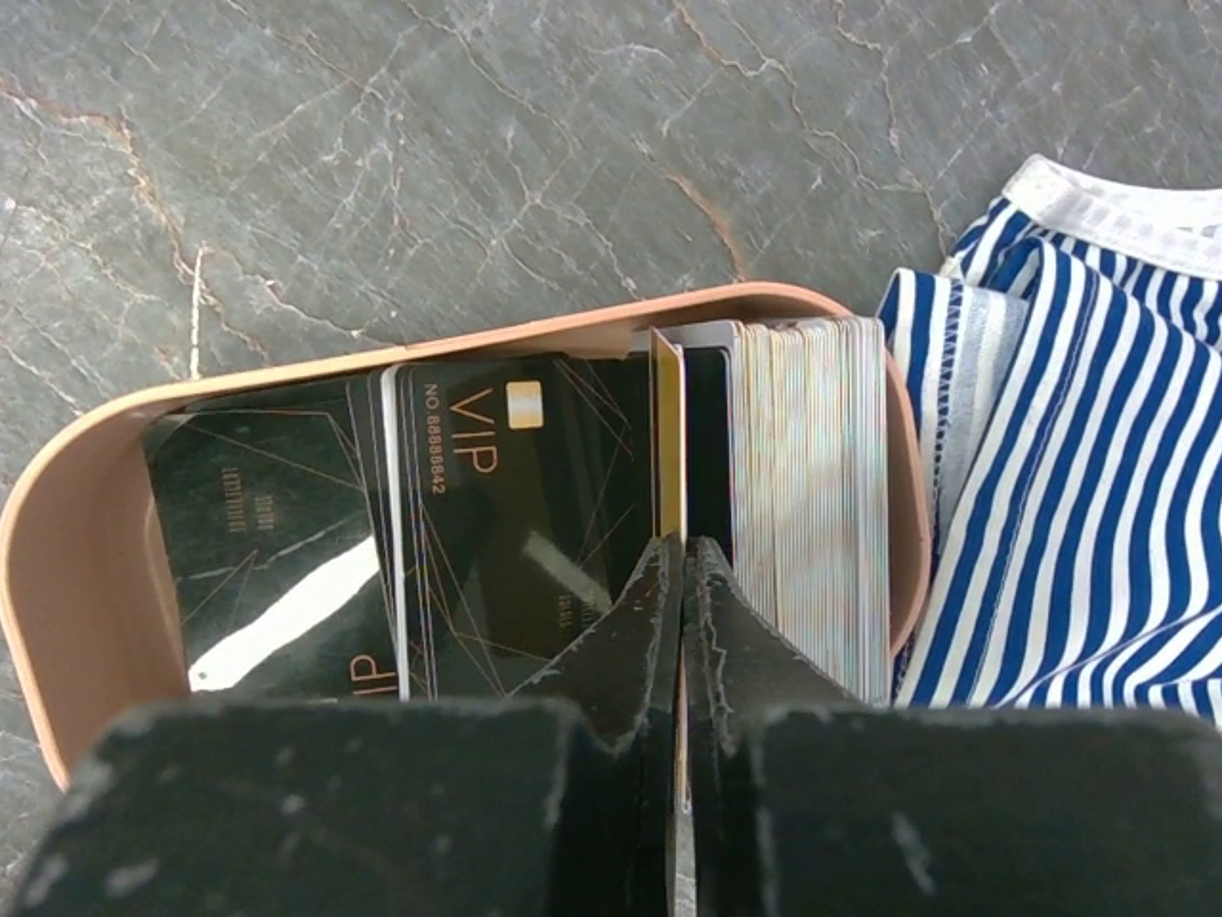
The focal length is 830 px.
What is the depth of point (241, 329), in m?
0.197
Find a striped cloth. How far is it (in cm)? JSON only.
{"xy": [1211, 430], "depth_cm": 22.1}
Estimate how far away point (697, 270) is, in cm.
22.1
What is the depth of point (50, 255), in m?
0.186
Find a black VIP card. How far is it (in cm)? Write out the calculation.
Location: (249, 457)
Opposite edges: (173, 570), (370, 535)
Size in the image = √((370 - 173)² + (570 - 535)²) = 200 px
Actual size ≈ 4.3 cm
Depth = focal length × actual size / size in the image = 830 × 4.3 / 200 = 17.8 cm
